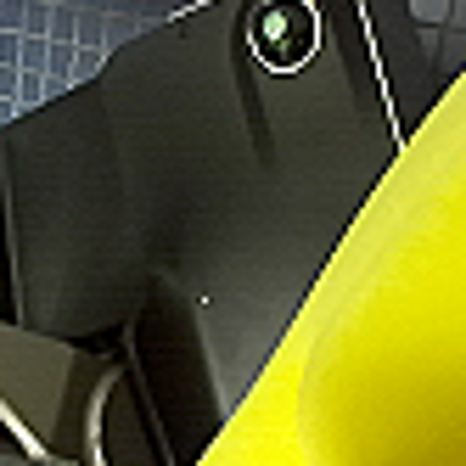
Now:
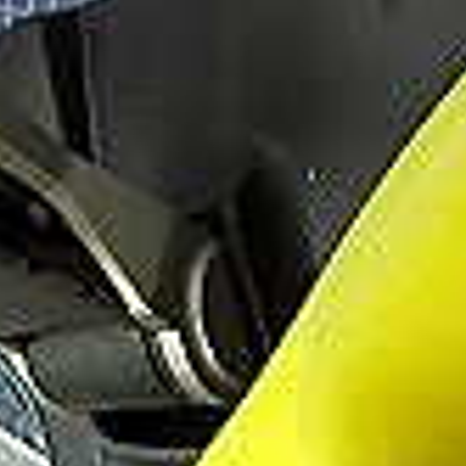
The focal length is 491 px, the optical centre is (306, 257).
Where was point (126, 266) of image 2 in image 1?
[24, 415]
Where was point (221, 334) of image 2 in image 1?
[120, 461]
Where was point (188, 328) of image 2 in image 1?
[86, 457]
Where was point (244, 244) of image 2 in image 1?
[143, 372]
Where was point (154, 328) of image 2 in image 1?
[54, 463]
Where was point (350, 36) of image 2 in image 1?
[231, 180]
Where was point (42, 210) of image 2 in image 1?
out of view
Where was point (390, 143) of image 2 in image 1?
[270, 274]
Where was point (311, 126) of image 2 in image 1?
[203, 257]
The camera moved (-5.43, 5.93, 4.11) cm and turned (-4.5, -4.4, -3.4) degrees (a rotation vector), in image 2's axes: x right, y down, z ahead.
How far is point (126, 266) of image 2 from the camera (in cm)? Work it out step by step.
Same point in image 1: (24, 415)
Lens distortion: small
Corrected for the turn = (24, 415) rotated by (4.5, 4.4, 3.4) degrees = (70, 353)
Disparity in y = 353 - 266 = 87 px
Pixels from centre = 353 - 257 = 96 px
Depth = (focal length · move down - pixels from centre · move ahead) / disparity = (491 · 5.93 - 96 · 4.11) / 87 = (2911.63 - 394.56) / 87 = 2517.07 / 87 = 28.9 cm
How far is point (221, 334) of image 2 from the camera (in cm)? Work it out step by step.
Same point in image 1: (120, 461)
Lens distortion: small
Corrected for the turn = (120, 461) rotated by (4.5, 4.4, 3.4) degrees = (156, 403)
Disparity in y = 403 - 334 = 69 px
Pixels from centre = 403 - 257 = 146 px
Depth = (focal length · move down - pixels from centre · move ahead) / disparity = (491 · 5.93 - 146 · 4.11) / 69 = (2911.63 - 600.06) / 69 = 2311.57 / 69 = 33.5 cm
